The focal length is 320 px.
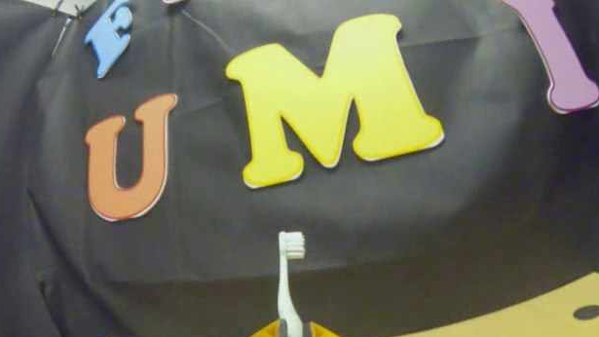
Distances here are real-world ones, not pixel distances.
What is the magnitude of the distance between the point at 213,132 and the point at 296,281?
358 millimetres

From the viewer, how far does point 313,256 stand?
0.49 metres

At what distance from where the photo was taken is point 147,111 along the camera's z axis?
669 mm

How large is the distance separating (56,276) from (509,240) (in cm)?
110.5

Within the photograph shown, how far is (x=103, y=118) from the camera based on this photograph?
28.26 inches

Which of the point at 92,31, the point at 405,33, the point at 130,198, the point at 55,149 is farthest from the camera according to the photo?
the point at 92,31

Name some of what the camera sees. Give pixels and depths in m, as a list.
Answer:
- toothbrush (291, 318): 0.139 m

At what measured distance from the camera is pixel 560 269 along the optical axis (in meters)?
0.40

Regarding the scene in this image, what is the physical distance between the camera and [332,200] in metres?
0.51

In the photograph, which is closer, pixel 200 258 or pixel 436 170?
pixel 436 170

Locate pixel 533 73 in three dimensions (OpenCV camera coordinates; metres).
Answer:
(0.425, -0.208, 0.427)

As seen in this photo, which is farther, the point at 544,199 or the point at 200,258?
the point at 200,258

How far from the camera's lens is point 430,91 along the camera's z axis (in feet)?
1.63

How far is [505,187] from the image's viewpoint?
433 mm

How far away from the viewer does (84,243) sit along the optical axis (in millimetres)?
631

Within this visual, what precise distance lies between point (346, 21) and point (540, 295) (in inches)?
28.58

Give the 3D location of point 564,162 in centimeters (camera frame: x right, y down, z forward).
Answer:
(46.7, -2.4, 40.2)

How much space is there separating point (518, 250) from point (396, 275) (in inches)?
8.92
